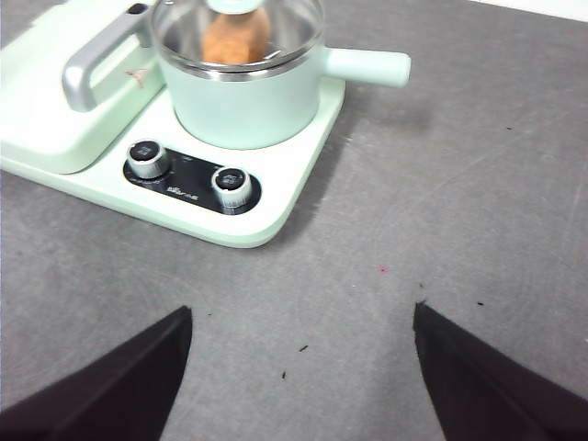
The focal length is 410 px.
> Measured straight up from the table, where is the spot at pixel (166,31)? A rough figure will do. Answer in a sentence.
Measured up from the table, the spot at pixel (166,31) is at 13 centimetres.
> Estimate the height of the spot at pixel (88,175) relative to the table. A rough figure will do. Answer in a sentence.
Relative to the table, the height of the spot at pixel (88,175) is 5 centimetres.
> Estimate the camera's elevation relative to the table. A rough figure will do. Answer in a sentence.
The lens's height over the table is 35 centimetres.
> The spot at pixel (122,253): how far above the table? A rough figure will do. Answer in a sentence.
Measured up from the table, the spot at pixel (122,253) is at 0 centimetres.
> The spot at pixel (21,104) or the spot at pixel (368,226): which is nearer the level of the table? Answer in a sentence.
The one that's lower is the spot at pixel (368,226).
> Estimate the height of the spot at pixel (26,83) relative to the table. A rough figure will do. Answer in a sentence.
Measured up from the table, the spot at pixel (26,83) is at 9 centimetres.
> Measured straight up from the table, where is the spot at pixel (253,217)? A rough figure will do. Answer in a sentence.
Relative to the table, the height of the spot at pixel (253,217) is 5 centimetres.
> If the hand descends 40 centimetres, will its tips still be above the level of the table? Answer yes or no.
No.
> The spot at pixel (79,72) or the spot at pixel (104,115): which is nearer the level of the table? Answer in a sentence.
The one that's lower is the spot at pixel (104,115).
